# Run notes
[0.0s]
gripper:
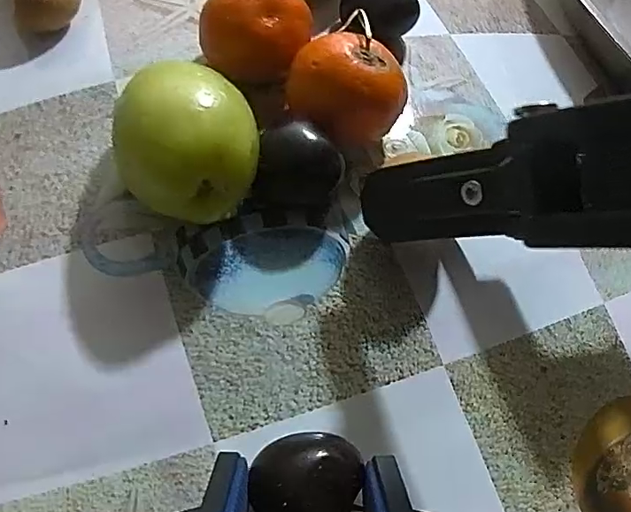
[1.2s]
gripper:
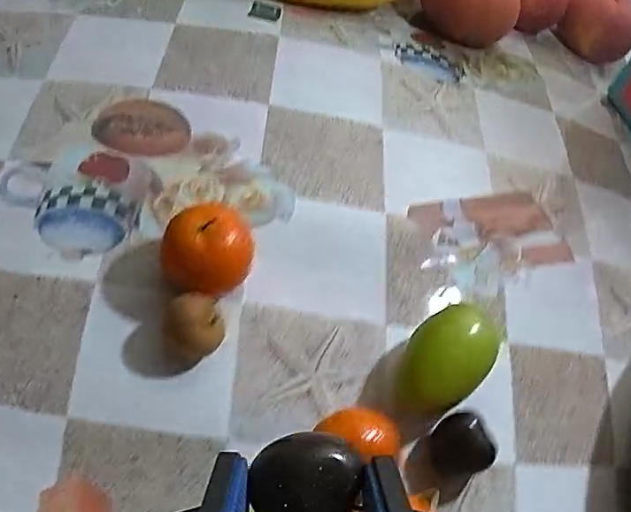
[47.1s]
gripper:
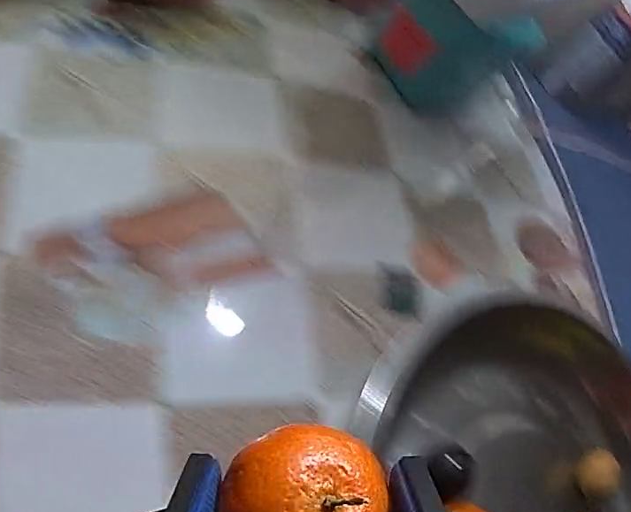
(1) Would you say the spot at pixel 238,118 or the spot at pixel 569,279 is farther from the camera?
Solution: The spot at pixel 569,279.
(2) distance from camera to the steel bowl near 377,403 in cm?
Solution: 19.7 centimeters.
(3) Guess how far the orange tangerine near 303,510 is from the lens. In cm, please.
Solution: 9.7 centimeters.
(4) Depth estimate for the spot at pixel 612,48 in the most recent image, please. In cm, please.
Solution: 41.0 centimeters.
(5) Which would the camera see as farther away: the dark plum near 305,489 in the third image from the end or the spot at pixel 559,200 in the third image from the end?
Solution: The dark plum near 305,489 in the third image from the end.
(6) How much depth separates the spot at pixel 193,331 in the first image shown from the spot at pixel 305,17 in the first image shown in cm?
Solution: 2.4 centimeters.
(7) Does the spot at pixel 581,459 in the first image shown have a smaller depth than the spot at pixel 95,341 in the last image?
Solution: Yes.
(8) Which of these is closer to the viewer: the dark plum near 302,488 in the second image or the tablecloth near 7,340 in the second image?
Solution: The dark plum.
